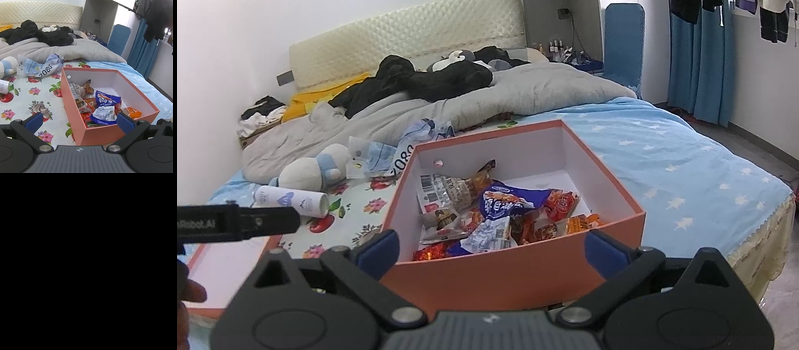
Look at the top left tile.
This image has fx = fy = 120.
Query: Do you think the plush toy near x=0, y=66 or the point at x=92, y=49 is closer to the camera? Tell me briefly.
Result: The closer one is the plush toy near x=0, y=66.
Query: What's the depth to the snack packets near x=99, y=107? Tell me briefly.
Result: Depth: 442 mm.
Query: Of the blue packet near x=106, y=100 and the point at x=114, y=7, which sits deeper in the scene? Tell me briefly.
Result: the point at x=114, y=7
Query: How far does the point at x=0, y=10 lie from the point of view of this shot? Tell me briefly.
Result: Looks like 1140 mm.
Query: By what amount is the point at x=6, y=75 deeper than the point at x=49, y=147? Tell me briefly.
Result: Roughly 447 mm.
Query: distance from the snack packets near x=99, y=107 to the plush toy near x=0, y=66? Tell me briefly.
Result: approx 494 mm
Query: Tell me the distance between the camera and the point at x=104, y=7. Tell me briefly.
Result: 1839 mm, roughly.
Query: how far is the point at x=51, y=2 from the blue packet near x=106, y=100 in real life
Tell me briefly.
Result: 1885 mm or so.
